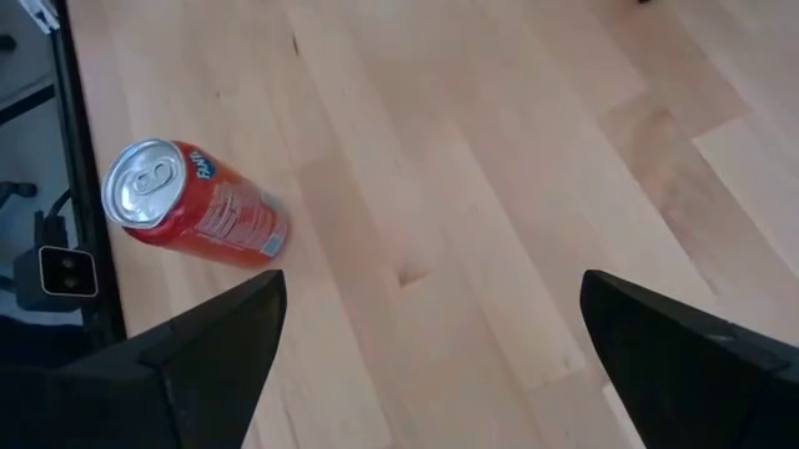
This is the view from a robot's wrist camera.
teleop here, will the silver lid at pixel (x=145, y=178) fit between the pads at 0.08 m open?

yes

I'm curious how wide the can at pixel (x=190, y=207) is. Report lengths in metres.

0.062

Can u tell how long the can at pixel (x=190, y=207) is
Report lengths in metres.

0.123

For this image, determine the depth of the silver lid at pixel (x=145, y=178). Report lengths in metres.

0.229

